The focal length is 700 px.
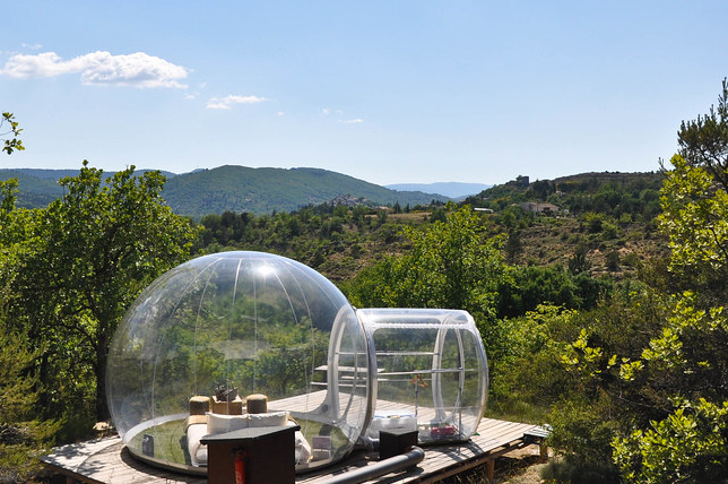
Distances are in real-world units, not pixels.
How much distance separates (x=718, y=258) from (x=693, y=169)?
0.98 meters

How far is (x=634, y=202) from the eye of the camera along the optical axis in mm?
63113

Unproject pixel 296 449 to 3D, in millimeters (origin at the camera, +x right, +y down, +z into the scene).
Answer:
(-1032, 3137, 10843)

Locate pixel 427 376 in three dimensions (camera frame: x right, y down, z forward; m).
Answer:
(1.15, 2.43, 13.02)

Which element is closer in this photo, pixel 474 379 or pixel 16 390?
pixel 16 390

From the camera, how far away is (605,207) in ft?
220

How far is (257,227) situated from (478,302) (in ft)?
167

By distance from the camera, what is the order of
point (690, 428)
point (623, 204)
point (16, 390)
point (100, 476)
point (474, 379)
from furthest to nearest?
point (623, 204) > point (474, 379) > point (100, 476) > point (16, 390) > point (690, 428)

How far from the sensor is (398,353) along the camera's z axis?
13.0 metres

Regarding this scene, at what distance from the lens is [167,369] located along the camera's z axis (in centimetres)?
1090

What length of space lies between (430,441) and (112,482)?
18.2ft

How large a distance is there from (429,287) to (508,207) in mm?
51227

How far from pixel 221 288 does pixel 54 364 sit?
6700 mm

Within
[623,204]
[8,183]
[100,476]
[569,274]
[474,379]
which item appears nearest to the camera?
[100,476]

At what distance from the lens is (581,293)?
111 ft

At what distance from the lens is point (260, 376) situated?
10.8m

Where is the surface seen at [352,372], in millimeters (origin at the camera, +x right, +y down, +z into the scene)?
(-205, 2122, 11624)

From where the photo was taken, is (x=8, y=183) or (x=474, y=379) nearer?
(x=474, y=379)

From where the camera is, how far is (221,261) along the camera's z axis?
11.7 meters

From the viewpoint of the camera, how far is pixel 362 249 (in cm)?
5572

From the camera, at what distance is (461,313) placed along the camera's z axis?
44.5 feet

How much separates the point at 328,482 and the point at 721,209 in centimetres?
642

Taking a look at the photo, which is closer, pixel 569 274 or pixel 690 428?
pixel 690 428
